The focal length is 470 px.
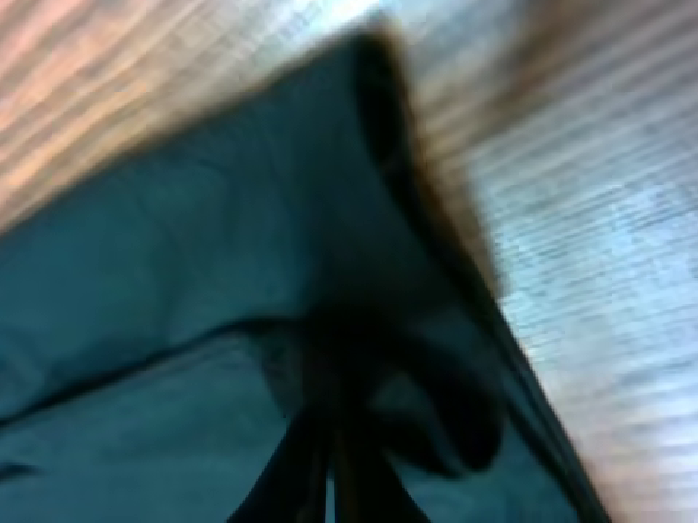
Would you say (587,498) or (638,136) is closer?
(638,136)

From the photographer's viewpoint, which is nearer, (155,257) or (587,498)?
(155,257)

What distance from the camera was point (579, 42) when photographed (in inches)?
3.15

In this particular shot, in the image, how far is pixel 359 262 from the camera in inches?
4.54

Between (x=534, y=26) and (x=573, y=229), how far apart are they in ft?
0.137

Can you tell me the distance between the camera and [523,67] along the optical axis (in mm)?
84

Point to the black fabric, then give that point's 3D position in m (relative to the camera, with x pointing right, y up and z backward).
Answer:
(188, 290), at (-0.046, -0.008, -0.134)

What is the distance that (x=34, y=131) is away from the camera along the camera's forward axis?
0.390ft

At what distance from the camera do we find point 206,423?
6.60 inches

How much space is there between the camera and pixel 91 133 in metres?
0.115

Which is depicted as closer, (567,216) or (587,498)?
(567,216)

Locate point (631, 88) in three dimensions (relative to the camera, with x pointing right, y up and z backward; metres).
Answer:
(0.048, 0.030, -0.082)

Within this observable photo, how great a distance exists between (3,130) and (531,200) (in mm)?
134

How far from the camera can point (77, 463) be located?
0.213m

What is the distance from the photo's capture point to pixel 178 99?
104mm

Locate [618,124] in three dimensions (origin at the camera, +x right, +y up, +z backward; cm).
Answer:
(4.8, 2.5, -8.6)

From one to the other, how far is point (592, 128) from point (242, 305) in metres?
0.094

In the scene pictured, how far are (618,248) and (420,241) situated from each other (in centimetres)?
4.1
